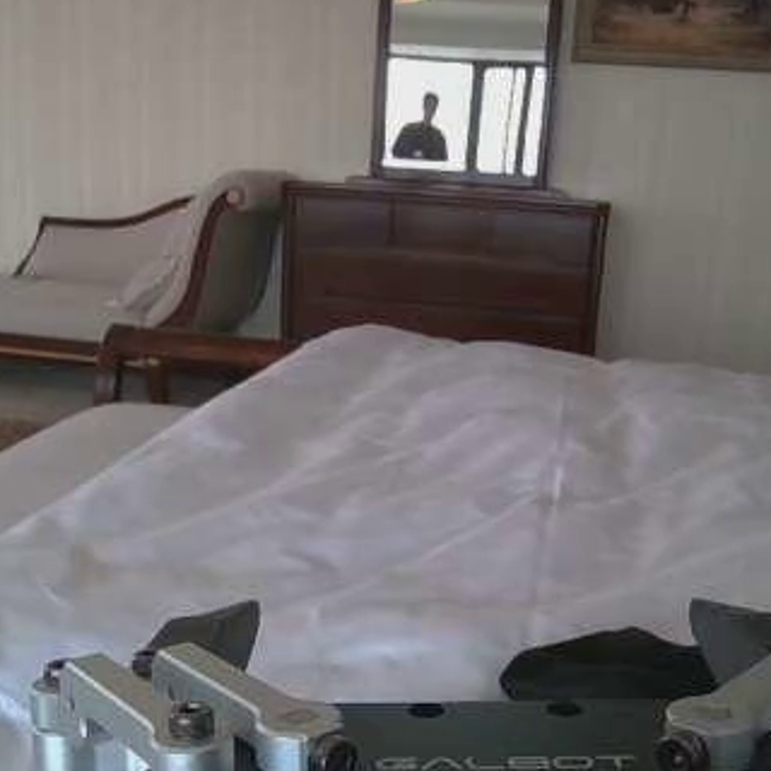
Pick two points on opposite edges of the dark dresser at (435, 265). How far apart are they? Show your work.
Real size ≈ 112.7 cm
Edges: (286, 260), (602, 271)
Size in the image = √((602 - 286)² + (271 - 260)²) = 316 px
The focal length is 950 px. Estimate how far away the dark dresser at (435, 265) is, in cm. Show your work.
Depth = focal length × real size / size in the image = 950 × 112.7 / 316 = 338.8 cm
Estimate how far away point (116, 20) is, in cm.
380.5
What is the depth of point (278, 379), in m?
1.439
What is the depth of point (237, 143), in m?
3.853
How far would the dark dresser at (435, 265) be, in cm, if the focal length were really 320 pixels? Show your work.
Depth = focal length × real size / size in the image = 320 × 112.7 / 316 = 114.1 cm
